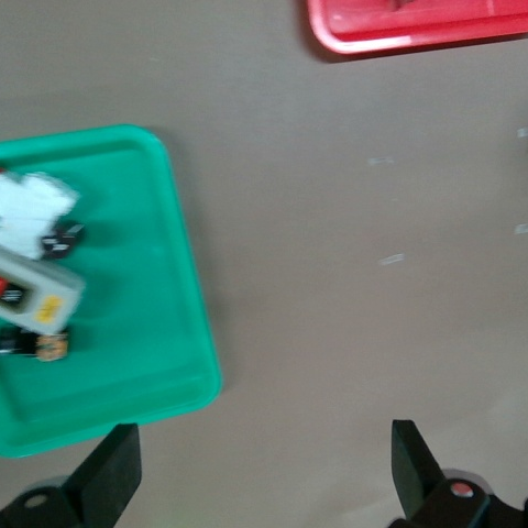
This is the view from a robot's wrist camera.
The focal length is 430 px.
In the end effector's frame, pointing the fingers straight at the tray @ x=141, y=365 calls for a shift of 175 mm left and 85 mm down.
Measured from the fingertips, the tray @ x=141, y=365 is 392 mm away.
